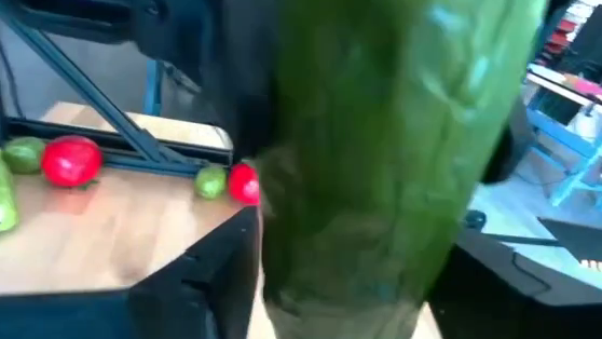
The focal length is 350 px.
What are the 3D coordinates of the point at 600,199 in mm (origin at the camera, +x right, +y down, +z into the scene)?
(2925, 290, 3392)

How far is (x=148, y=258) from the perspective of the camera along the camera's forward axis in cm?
40.6

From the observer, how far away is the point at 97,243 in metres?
0.404

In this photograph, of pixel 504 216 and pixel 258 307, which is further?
pixel 504 216

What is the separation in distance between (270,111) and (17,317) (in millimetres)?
40

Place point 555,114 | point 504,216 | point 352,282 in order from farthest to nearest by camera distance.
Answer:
1. point 555,114
2. point 504,216
3. point 352,282

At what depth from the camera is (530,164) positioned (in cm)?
365.3

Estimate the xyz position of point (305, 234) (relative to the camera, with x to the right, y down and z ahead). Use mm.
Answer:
(1, 12, 65)

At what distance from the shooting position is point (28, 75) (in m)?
0.538

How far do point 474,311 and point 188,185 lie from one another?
0.512m

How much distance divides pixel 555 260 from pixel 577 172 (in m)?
1.229

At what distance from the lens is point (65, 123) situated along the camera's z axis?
58.8 centimetres

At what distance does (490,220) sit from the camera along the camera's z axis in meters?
2.528

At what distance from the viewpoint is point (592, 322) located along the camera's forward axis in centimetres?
4.8

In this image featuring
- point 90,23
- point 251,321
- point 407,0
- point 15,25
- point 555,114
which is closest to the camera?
point 407,0

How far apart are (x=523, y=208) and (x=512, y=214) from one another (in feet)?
0.654

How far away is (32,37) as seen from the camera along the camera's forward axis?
40.8 centimetres

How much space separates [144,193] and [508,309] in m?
0.506

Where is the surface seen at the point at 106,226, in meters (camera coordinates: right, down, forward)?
(-0.240, 0.070, 0.430)

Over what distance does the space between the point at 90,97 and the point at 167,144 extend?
14.2cm

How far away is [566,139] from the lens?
3.203 meters

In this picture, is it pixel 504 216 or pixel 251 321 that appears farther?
pixel 504 216

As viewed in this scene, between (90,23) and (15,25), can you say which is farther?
(15,25)
